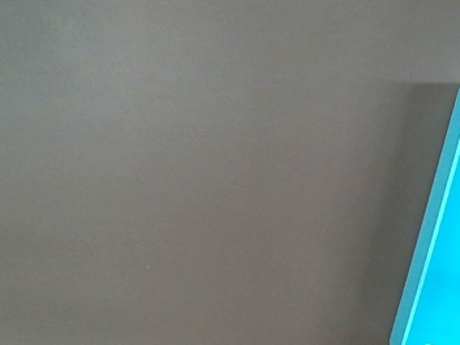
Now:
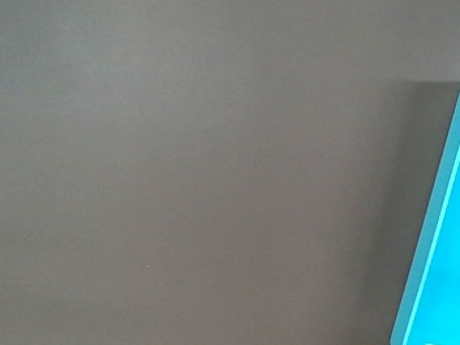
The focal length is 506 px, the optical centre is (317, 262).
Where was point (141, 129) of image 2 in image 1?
[141, 130]
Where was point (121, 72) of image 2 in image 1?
[121, 73]
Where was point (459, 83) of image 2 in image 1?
[457, 85]
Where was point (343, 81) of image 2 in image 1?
[342, 82]
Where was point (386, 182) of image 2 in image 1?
[385, 183]
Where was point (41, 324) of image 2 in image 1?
[40, 325]
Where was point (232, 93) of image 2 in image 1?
[231, 94]
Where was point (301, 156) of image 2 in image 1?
[300, 157]
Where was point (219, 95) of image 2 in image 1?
[219, 97]
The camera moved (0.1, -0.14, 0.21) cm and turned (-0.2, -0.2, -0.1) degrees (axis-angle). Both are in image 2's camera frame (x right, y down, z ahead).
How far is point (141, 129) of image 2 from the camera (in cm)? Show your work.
Match in image 1: (141, 130)
Lens distortion: small
Without the rotation = (141, 130) rotated by (0.2, 0.2, 0.1) degrees = (143, 128)
Parallax in x = 143 - 141 = 2 px, too small to triangulate
Depth by eye ≈ 53.4 cm
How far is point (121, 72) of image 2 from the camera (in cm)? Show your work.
Match in image 1: (121, 73)
Lens distortion: small
Without the rotation = (121, 73) rotated by (0.2, 0.2, 0.1) degrees = (123, 71)
Parallax in x = 123 - 121 = 2 px, too small to triangulate
Depth by eye ≈ 52.1 cm
